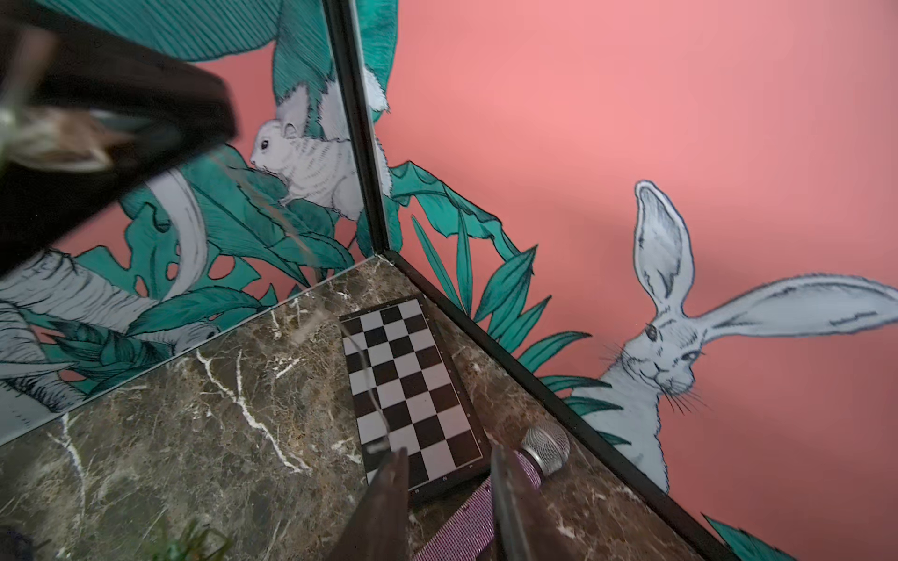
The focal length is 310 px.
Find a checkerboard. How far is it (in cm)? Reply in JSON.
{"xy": [413, 382], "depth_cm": 42.6}
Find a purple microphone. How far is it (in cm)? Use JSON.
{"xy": [463, 538], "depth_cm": 30.7}
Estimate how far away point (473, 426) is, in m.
0.383
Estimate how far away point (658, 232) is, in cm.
26.9
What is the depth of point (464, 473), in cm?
34.8
